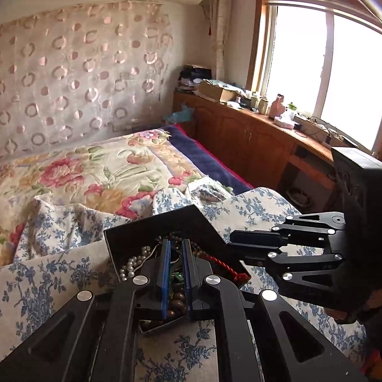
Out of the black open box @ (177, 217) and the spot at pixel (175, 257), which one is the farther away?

The black open box @ (177, 217).

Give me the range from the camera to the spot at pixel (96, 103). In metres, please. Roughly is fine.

1.52 m.

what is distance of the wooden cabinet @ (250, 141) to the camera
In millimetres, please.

1398 mm.

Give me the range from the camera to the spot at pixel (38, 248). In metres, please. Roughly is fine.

0.40 m.

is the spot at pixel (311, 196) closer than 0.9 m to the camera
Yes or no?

No.

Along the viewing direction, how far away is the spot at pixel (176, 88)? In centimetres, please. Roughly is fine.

196 cm.

